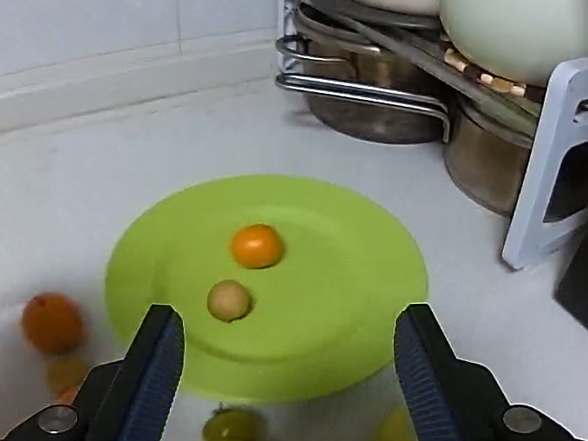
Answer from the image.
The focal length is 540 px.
Query: Am I right that the green plate is wider than 13 cm?
Result: Yep.
Query: The orange at pixel [254, 247] and the green plate at pixel [316, 329]: distance, in centimetres? A rough figure will do.
Result: 7 cm.
